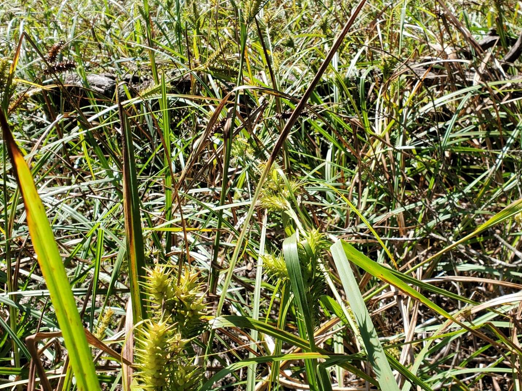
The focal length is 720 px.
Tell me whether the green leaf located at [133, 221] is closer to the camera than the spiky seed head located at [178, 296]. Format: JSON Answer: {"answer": false}
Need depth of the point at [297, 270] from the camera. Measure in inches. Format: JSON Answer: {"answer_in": 18.6}
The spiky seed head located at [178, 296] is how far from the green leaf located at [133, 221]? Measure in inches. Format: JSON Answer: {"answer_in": 4.5}
